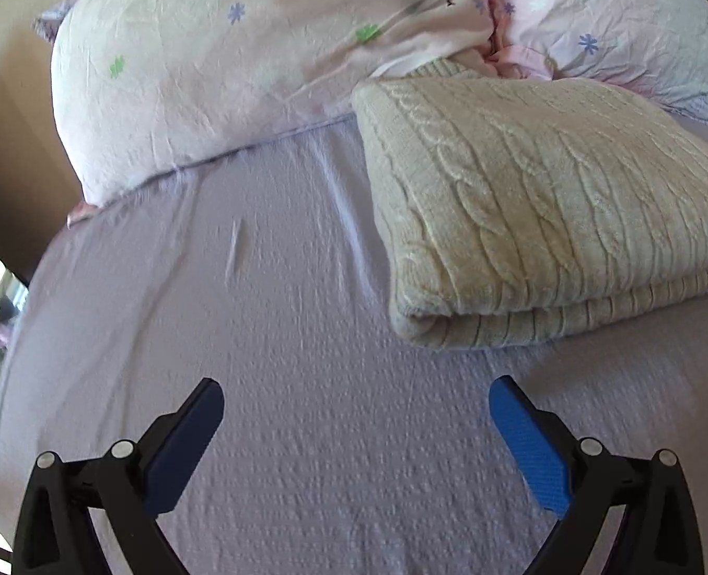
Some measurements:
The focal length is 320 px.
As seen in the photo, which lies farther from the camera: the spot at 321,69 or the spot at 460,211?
the spot at 321,69
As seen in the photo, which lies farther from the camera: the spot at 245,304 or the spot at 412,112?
the spot at 245,304
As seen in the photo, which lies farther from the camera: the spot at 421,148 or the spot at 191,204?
the spot at 191,204
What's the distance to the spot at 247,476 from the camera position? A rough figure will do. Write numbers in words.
one hundred nine millimetres
